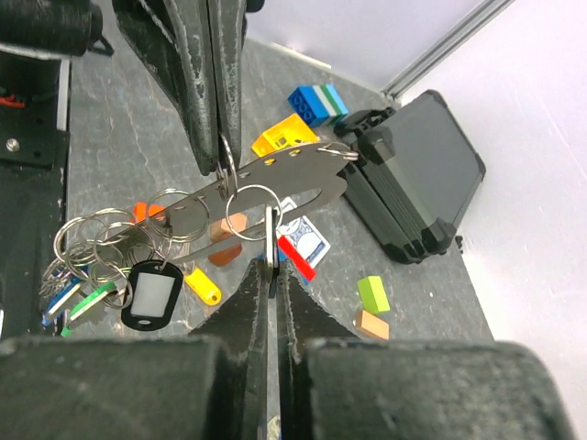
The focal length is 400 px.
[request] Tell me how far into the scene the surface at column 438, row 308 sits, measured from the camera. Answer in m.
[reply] 0.669 m
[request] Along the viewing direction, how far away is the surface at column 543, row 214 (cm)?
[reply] 72.5 cm
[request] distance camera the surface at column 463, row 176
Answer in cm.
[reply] 71.6 cm
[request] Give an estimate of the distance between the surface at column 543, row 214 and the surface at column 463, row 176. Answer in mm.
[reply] 162 mm
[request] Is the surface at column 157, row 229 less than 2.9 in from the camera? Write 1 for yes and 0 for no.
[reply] 0
